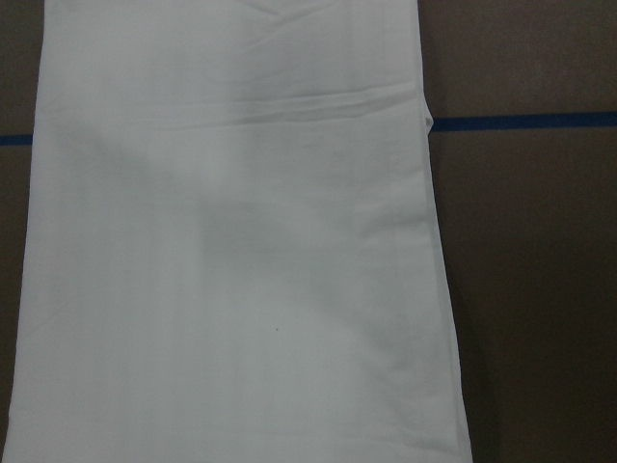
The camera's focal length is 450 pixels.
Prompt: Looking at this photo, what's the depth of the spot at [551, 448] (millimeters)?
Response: 263

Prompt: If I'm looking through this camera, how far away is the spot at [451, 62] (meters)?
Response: 0.32

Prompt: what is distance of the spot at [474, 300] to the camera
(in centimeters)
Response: 29

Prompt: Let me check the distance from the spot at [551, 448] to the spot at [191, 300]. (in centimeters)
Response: 25

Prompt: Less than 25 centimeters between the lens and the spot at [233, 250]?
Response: nope

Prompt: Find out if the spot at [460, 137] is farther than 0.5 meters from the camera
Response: nope

